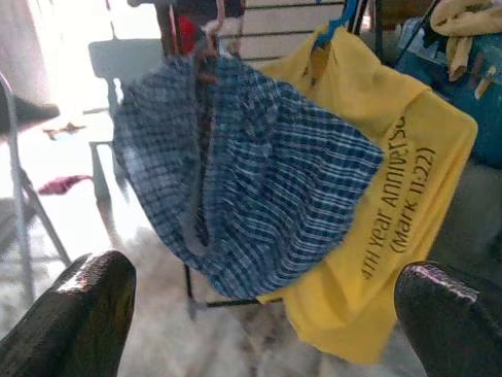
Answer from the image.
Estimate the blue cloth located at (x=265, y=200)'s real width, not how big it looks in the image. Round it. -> Edge to edge, the blue cloth located at (x=265, y=200) spans 0.38 m.
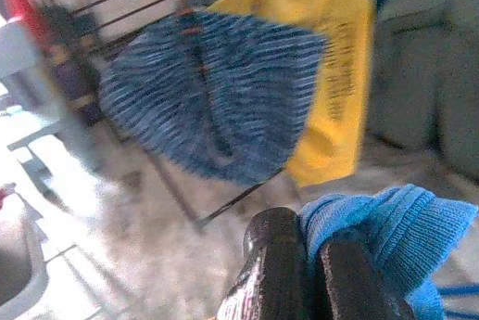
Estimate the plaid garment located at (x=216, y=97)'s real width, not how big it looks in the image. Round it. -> Edge to edge, the plaid garment located at (x=216, y=97) spans 0.37 m.
